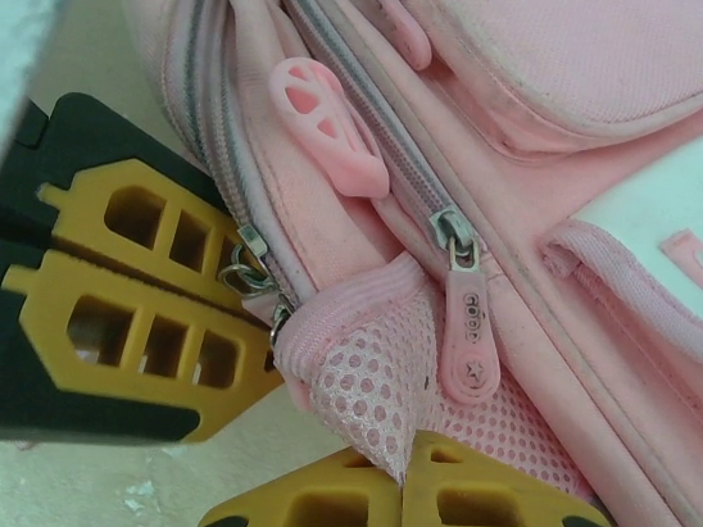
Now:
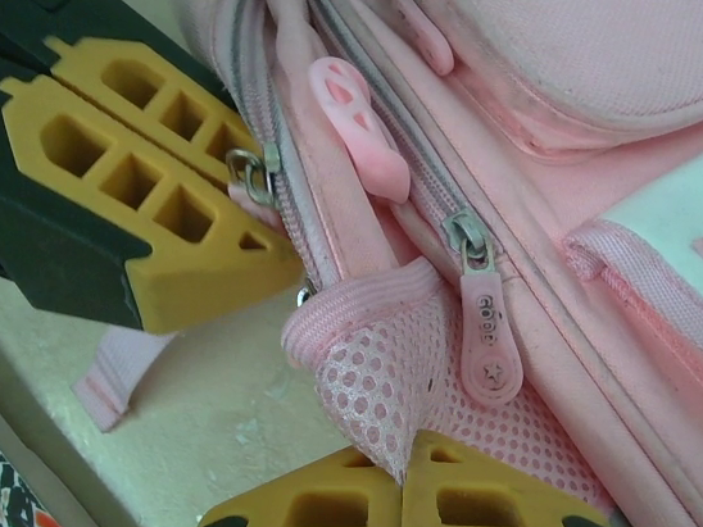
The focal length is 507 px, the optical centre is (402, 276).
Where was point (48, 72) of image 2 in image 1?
moved
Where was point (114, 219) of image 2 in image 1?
moved
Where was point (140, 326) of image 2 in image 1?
moved
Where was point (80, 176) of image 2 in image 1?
moved
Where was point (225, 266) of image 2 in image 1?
moved
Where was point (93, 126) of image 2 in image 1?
moved
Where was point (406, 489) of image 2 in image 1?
on the gripper
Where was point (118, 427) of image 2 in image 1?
out of view
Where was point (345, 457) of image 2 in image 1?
on the gripper
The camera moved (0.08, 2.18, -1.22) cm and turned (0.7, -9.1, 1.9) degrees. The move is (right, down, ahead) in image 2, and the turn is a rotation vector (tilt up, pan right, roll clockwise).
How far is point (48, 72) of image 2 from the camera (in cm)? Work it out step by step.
In image 1: it moved, so can't triangulate
Depth: about 10.0 cm
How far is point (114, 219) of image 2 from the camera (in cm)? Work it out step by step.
In image 1: it moved, so can't triangulate
Depth: about 9.7 cm
